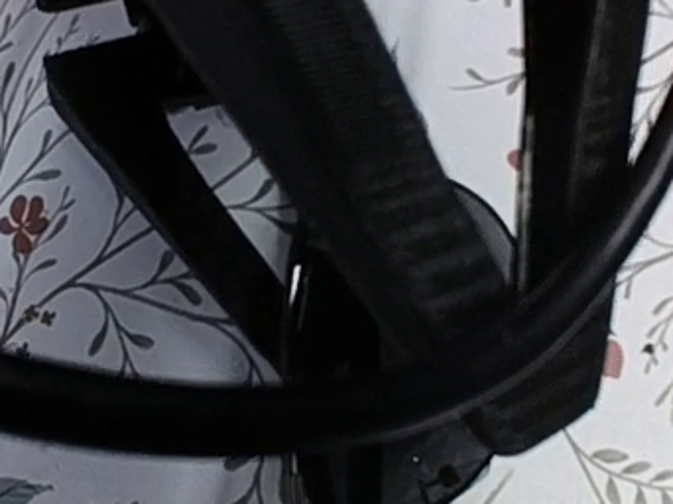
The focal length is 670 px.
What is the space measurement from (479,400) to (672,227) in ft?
0.36

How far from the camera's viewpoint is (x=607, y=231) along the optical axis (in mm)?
68

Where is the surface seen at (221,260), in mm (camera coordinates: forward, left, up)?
(124, 21, -2)

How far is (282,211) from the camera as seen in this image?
15.7 cm

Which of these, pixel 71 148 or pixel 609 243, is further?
pixel 71 148

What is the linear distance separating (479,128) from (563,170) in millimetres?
95

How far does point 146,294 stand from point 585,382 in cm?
10.9

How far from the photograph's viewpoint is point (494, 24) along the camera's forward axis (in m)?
0.17

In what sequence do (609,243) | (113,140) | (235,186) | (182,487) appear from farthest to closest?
(235,186), (182,487), (113,140), (609,243)

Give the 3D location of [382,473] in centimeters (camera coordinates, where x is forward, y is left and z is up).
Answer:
(10.5, -0.8, -3.6)

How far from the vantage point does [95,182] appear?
0.16 meters

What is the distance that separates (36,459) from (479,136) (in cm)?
13.1

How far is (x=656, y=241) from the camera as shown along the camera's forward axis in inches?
5.82

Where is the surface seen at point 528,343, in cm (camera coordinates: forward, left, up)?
(6.4, -1.9, -0.9)

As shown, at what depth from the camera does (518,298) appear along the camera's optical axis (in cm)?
6.7

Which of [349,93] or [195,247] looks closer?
[349,93]

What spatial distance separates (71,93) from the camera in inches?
4.54

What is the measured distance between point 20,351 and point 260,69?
12.9cm

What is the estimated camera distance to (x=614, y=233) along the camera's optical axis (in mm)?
67

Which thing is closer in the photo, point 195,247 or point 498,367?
point 498,367

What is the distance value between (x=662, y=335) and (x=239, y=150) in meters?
0.11

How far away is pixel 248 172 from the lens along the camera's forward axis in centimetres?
16.0

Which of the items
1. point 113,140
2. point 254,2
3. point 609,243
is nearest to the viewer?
point 254,2
